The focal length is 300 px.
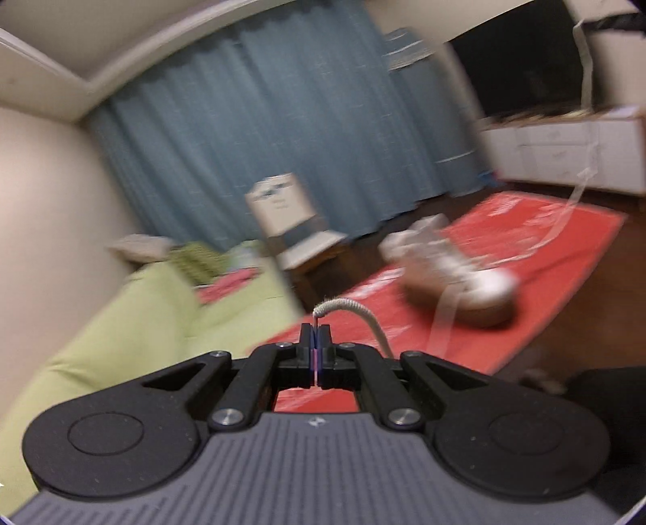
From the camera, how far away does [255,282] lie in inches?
75.24

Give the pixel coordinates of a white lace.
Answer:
(353,306)

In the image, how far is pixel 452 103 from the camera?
2258mm

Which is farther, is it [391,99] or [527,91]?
[391,99]

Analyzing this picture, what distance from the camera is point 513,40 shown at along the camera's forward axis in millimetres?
1268

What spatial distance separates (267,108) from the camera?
7.781ft

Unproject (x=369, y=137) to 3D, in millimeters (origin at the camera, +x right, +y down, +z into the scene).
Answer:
(502, -1114, 2635)

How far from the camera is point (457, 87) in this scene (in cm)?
219.4

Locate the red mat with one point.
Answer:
[545, 259]

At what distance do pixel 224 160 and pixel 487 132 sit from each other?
2.213 meters

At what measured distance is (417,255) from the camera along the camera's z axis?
1.436ft

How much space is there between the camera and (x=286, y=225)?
2.203m

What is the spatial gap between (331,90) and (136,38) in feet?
5.949

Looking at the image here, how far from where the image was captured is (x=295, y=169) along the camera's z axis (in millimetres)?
2562

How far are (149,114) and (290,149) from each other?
1331 millimetres

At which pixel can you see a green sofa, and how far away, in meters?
(133, 323), 1.131 meters

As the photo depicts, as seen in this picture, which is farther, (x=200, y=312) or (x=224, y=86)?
(x=224, y=86)

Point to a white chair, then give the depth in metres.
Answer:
(283, 218), 2.193 metres

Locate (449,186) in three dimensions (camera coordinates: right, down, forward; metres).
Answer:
(1.311, -0.691, 2.703)

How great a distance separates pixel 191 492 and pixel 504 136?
2513 millimetres

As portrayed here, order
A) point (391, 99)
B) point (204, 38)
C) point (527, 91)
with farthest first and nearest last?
1. point (391, 99)
2. point (204, 38)
3. point (527, 91)

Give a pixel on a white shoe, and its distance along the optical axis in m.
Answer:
[452,271], 0.423 m
